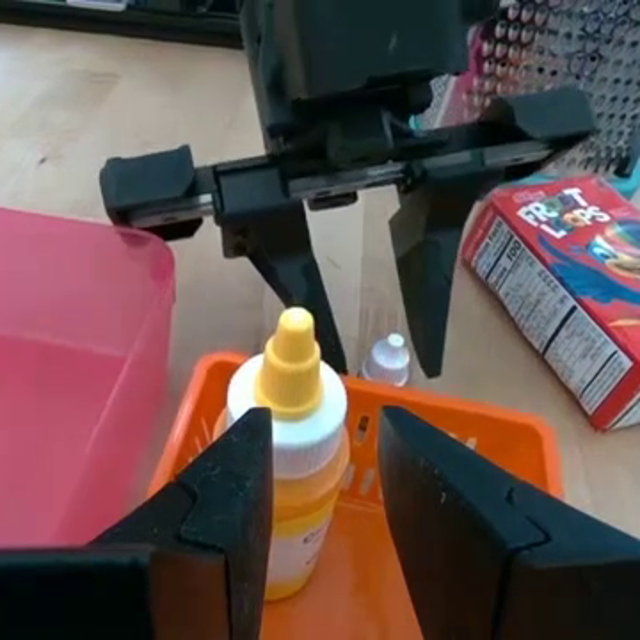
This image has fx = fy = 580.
Question: Report the depth value at the yellow squeeze bottle seen at (297, 447). Round it.
Answer: 0.12 metres.

Question: Could you tell me the side and height adjustment to line the gripper up with the yellow squeeze bottle seen at (297, 447)? Round it.
Answer: 0.00 metres left / 0.01 metres down.

